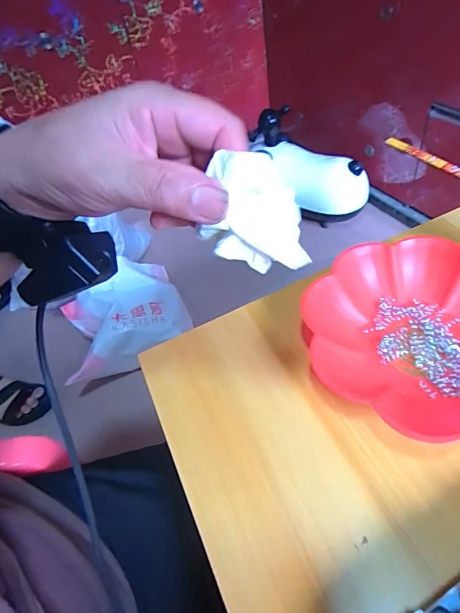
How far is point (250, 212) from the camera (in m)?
0.176
